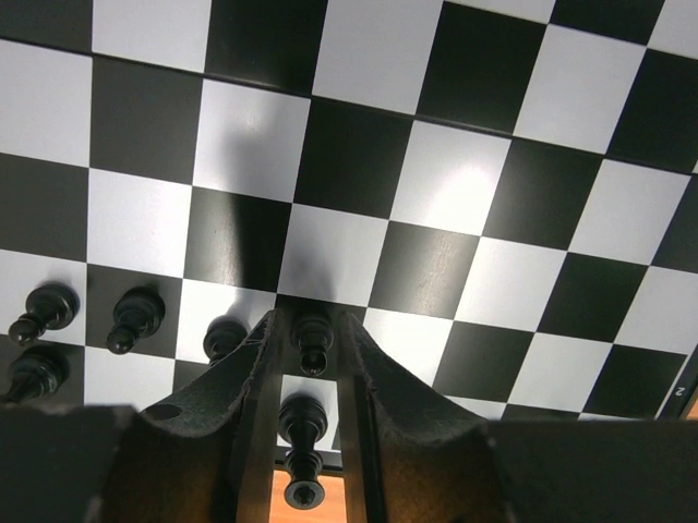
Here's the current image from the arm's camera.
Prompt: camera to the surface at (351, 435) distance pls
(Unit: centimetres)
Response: The camera is 9.9 centimetres from the surface at (351, 435).

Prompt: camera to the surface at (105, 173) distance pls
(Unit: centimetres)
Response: The camera is 13.9 centimetres from the surface at (105, 173).

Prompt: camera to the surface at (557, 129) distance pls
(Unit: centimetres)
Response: The camera is 15.1 centimetres from the surface at (557, 129).

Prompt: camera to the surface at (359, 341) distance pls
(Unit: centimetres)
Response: The camera is 11.6 centimetres from the surface at (359, 341).

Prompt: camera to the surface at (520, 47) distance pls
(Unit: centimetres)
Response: The camera is 14.1 centimetres from the surface at (520, 47).

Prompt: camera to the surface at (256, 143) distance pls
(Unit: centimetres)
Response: The camera is 14.1 centimetres from the surface at (256, 143).

